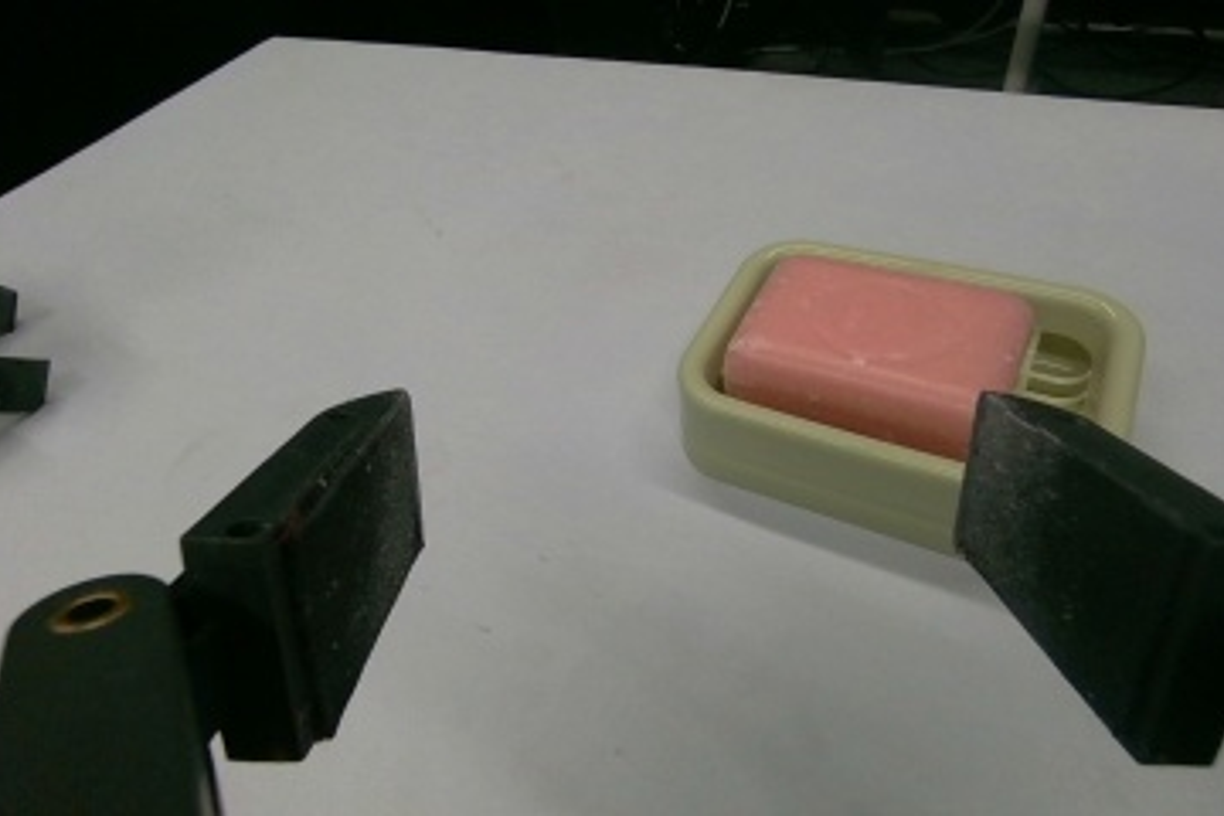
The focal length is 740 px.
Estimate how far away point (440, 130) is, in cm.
43.6
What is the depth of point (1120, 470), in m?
0.076
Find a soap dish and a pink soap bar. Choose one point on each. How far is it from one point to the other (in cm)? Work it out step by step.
Soap dish: at (861, 481), depth ≈ 20.4 cm
Pink soap bar: at (872, 348), depth ≈ 20.3 cm
Gap in the image plane ≈ 3.7 cm
Depth gap = 20.4 - 20.3 = 0.1 cm
Straight-line distance = √(gap in the image plane² + depth gap²) = √(3.7² + 0.1²) = 3.7 cm
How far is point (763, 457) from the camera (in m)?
0.218
